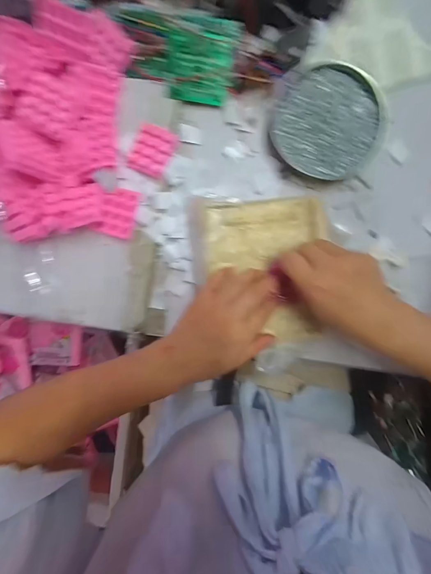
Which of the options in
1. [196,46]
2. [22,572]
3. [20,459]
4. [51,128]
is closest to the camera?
[22,572]

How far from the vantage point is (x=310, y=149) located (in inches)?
13.17

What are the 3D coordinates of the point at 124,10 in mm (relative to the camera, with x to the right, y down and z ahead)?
(-107, -328, 311)

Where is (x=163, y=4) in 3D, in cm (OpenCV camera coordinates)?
(-6.1, -33.6, 31.3)

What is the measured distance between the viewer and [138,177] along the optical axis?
1.083 feet

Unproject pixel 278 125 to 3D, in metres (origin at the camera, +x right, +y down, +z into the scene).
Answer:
(0.081, -0.205, 0.335)

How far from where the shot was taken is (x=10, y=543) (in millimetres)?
183

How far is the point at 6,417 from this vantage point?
0.830ft

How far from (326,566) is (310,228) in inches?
11.55

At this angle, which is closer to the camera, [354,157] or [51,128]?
[51,128]

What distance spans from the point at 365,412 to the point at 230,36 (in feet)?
2.667

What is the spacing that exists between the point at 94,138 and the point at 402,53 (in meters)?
0.394

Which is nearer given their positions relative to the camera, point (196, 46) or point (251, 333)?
point (251, 333)

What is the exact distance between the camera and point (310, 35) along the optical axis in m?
0.328

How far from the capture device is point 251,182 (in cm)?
34.4

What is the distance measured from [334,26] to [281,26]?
70mm

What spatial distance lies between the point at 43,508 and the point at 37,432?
0.059 metres

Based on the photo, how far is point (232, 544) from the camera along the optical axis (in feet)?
0.593

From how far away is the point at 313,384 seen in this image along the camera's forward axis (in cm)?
43.4

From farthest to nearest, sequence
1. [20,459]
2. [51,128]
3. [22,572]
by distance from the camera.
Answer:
[51,128] > [20,459] > [22,572]

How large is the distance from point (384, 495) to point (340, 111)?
40.6 centimetres

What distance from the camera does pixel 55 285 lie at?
1.094ft

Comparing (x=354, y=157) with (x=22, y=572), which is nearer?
(x=22, y=572)
